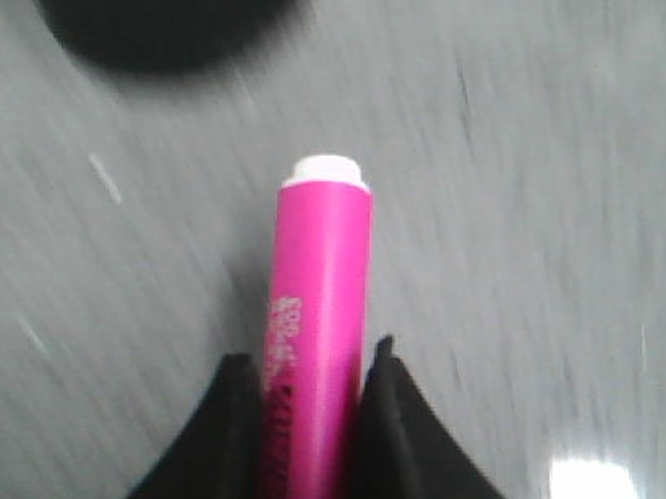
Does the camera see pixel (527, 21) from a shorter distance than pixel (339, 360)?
no

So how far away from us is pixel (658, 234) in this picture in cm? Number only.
20.8

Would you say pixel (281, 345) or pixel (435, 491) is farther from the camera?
pixel (281, 345)

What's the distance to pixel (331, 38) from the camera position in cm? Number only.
22.6

